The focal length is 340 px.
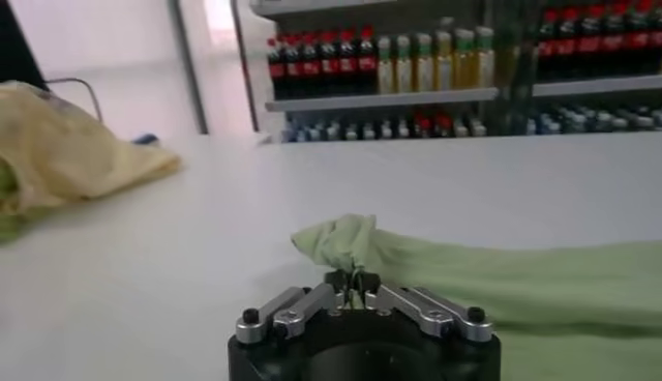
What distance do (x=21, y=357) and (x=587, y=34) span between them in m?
1.56

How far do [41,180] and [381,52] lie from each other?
1.13 metres

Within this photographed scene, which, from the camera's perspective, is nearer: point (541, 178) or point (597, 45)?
point (541, 178)

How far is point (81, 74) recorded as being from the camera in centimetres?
216.7

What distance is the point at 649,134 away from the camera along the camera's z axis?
49.7cm

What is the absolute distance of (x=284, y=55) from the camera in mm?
1324

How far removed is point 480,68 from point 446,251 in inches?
46.13

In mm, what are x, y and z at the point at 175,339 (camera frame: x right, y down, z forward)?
(-109, 100, 237)

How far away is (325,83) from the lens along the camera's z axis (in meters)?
1.35

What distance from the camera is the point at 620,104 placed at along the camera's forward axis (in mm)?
1375

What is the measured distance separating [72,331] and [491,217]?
0.37 metres

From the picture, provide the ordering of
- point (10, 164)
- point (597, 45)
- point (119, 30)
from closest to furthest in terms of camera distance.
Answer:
1. point (10, 164)
2. point (597, 45)
3. point (119, 30)

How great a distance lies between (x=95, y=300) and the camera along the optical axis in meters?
0.28

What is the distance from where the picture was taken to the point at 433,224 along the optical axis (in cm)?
34.3

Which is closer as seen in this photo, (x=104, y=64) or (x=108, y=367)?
(x=108, y=367)

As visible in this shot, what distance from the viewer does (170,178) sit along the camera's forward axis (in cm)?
50.0

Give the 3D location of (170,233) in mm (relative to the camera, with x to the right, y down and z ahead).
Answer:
(-173, 40, 364)

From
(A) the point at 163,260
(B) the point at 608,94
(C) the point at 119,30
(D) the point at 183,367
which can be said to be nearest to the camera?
(D) the point at 183,367

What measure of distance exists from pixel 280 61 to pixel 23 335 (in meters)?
1.25

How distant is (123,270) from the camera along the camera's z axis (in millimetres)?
311

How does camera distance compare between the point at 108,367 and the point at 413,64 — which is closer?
the point at 108,367

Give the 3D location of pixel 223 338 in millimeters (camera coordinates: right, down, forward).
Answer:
(-74, 98, 236)

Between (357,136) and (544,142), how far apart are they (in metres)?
0.97
